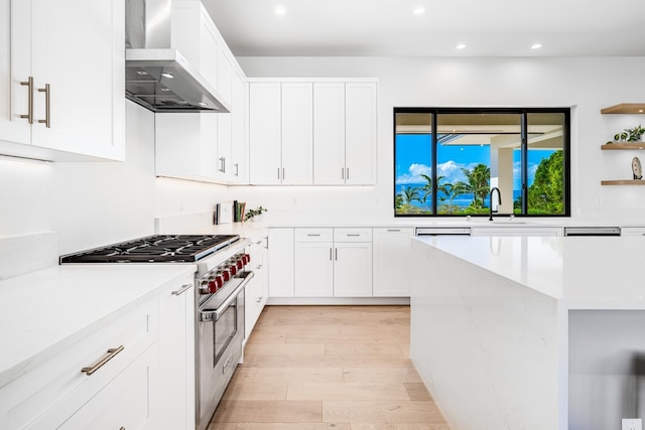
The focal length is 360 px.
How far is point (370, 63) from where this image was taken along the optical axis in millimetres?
4438

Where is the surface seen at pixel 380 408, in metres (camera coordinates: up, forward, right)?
(-1.09, 2.03, 0.33)

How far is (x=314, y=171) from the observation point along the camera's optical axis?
4195 millimetres

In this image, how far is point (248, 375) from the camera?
2.41 meters

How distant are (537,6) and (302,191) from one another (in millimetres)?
2982

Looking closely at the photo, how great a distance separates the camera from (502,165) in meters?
4.66

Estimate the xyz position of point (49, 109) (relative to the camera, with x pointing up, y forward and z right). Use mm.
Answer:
(325, 1107, -838)

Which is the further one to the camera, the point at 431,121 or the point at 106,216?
the point at 431,121

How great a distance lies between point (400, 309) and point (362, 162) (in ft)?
5.58

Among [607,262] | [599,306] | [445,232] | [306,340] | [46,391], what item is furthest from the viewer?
[445,232]

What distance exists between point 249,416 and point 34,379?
1485 mm

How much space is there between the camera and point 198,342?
162 centimetres

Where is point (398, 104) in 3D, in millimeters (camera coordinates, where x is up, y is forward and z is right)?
(1373, 4461, 943)

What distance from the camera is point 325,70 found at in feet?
14.5

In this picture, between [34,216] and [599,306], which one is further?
[34,216]

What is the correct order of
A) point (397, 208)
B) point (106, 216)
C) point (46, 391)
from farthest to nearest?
point (397, 208) → point (106, 216) → point (46, 391)

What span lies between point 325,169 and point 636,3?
3268 mm

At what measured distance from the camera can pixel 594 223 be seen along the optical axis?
3.98 meters

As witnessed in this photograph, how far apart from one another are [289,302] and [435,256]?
234cm

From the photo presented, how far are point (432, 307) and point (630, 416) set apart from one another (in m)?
1.06

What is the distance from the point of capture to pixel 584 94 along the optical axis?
14.7ft

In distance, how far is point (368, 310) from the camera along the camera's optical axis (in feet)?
12.6

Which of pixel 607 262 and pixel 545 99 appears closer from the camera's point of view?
pixel 607 262
